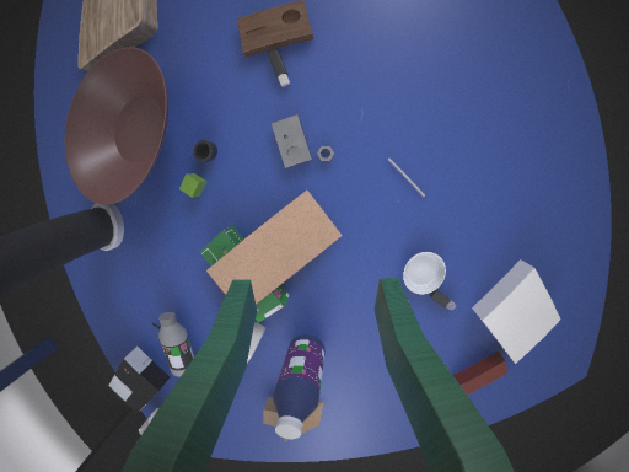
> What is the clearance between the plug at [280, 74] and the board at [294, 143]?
~47 mm
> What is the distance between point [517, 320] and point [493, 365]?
~101 mm
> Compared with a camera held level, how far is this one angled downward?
~76°
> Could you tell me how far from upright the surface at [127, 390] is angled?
~90°
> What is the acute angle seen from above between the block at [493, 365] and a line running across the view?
~29°
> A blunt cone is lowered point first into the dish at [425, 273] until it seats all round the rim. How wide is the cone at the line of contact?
~59 mm
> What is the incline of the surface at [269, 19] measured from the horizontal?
~0°
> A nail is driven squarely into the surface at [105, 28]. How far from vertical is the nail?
~0°
